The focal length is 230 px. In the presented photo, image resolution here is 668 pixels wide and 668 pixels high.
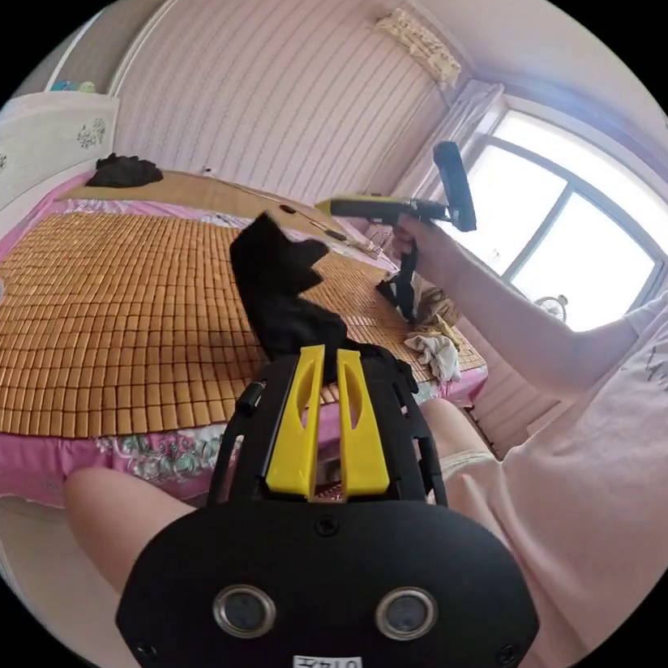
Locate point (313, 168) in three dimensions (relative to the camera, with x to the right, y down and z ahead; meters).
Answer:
(-0.187, -1.491, 1.747)

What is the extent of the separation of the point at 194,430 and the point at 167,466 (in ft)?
0.226

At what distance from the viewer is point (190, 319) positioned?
42.3 cm

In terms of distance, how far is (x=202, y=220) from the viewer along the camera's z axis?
0.806 meters

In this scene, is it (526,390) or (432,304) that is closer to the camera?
(432,304)

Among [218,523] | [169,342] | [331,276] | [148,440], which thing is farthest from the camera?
[331,276]

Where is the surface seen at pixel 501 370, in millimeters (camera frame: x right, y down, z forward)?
(1536, 317, 1738)

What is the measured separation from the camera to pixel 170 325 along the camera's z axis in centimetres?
38.7

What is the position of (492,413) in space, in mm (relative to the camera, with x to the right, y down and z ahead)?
(1541, 752, 1805)

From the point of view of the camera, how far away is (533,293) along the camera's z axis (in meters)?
1.562

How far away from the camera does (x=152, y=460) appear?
222 millimetres

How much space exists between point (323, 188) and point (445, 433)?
2.230 metres

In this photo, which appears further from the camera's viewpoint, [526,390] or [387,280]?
[526,390]

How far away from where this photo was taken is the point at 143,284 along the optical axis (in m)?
0.422

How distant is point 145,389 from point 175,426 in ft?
0.266

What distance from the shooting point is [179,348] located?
0.364 meters

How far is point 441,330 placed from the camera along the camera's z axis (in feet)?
2.764

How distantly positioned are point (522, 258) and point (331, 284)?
1.923 meters

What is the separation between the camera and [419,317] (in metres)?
0.896

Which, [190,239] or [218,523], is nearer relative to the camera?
[218,523]

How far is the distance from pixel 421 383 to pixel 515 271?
6.040ft

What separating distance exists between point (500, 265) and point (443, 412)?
79.07 inches

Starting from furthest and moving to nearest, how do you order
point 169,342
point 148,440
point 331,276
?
1. point 331,276
2. point 169,342
3. point 148,440
